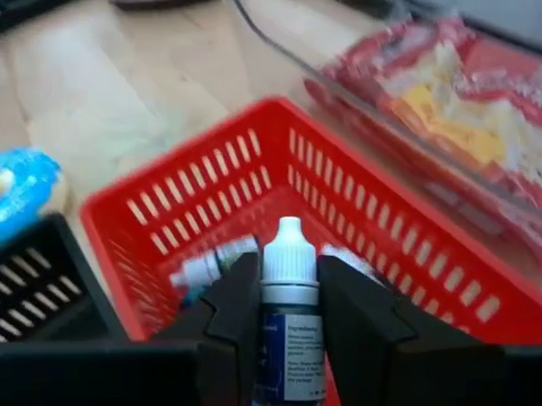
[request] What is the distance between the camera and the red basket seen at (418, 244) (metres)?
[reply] 0.15m
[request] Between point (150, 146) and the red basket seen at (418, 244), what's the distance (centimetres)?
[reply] 20cm
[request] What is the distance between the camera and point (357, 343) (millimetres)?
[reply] 73mm
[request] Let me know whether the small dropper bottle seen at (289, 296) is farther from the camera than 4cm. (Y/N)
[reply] Y
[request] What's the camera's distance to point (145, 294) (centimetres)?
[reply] 15cm
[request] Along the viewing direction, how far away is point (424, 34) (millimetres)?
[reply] 244mm
